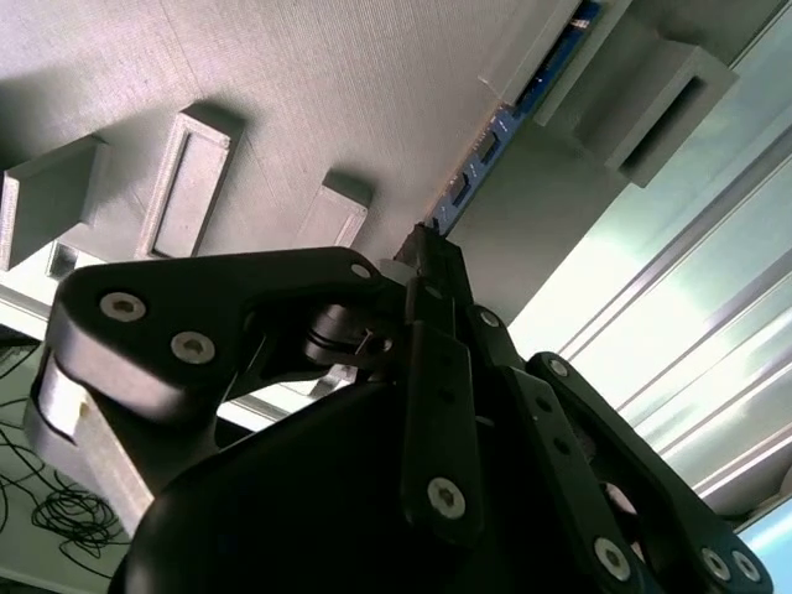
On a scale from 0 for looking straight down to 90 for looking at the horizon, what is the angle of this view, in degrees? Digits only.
35
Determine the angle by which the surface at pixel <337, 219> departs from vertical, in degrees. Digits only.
78
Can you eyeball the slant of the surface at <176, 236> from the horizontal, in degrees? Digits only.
5
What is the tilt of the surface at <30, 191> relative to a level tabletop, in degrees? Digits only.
89
